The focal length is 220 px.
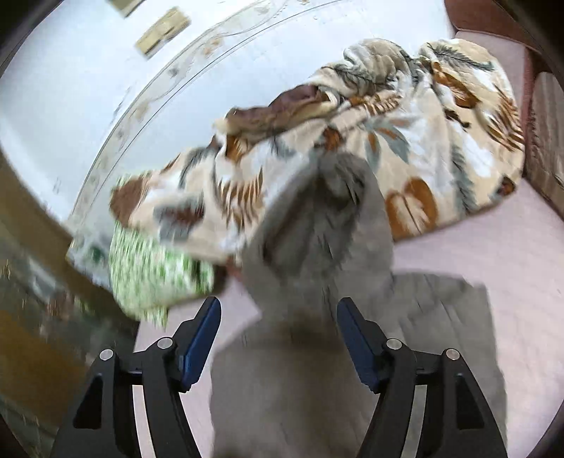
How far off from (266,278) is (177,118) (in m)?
0.55

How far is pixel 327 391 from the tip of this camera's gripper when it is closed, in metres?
0.21

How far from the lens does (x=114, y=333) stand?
835mm

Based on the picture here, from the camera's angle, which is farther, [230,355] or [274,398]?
[230,355]

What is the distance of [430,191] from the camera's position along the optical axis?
298mm

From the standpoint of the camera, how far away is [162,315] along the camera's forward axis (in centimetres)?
62.0

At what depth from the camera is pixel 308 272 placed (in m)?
0.40

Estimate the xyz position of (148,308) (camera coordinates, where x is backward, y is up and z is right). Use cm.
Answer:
(-57.7, -20.9, -41.5)

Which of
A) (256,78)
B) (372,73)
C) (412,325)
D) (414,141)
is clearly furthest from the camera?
(256,78)

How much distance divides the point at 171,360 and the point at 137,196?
0.63m

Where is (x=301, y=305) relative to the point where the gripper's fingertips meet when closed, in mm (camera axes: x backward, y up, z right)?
(-255, -80, 41)

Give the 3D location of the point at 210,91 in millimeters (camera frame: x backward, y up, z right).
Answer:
(-470, 419, -189)

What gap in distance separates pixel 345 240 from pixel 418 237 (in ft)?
0.62

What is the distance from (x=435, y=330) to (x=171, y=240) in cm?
50.5

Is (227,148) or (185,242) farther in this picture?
(227,148)

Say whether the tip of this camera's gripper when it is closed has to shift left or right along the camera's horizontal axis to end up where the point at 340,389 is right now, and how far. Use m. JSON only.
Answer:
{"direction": "right", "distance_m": 0.083}

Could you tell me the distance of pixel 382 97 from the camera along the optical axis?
13.58 inches

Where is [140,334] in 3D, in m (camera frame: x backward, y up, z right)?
(-0.676, -0.365, -0.549)

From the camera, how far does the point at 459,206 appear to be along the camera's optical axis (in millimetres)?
282

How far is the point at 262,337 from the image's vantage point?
39.4 centimetres

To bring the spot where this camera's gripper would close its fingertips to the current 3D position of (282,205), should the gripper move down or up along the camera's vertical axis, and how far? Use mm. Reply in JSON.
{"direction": "up", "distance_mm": 82}

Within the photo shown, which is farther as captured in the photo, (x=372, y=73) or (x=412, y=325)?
(x=372, y=73)

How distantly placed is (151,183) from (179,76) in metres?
0.33

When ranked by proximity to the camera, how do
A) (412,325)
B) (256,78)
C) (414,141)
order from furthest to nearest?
(256,78) > (414,141) > (412,325)

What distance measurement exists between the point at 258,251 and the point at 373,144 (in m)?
0.27

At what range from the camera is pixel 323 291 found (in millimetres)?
393

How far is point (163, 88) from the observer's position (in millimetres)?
447
